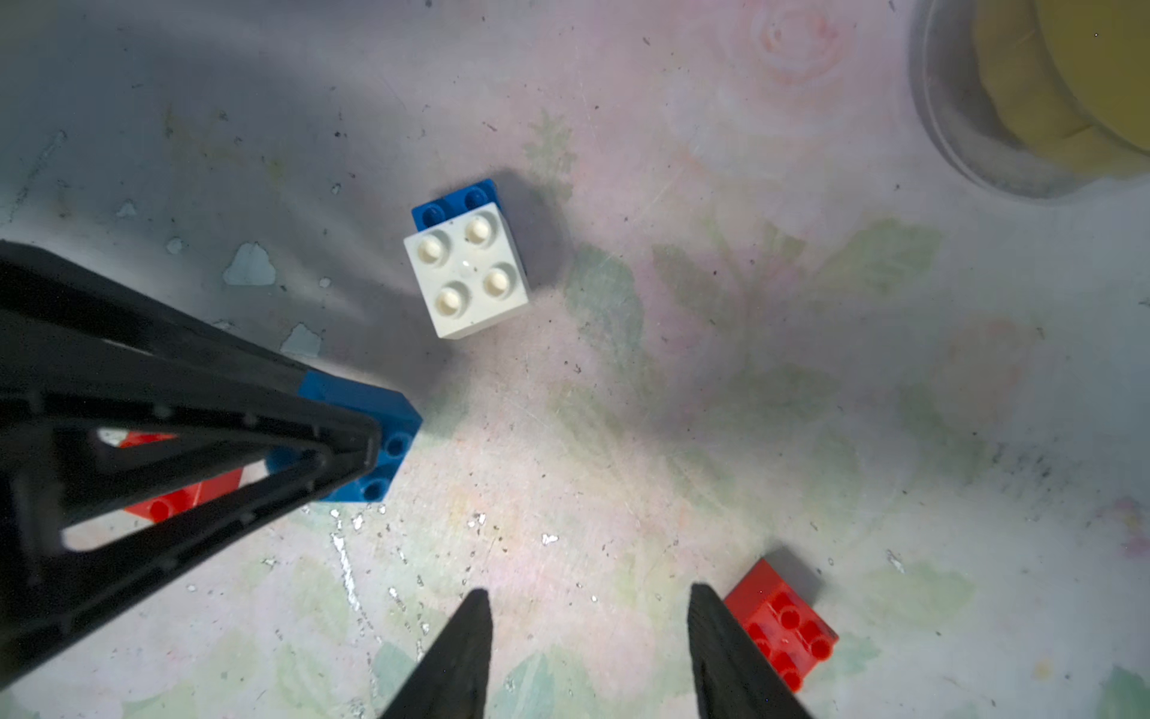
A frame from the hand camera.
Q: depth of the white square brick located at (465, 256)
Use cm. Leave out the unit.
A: 13.1
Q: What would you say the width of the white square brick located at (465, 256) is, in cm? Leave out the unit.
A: 3.4
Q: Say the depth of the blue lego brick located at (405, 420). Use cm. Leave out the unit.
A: 13.2
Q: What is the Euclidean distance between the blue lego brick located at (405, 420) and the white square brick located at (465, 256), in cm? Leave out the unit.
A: 5.4
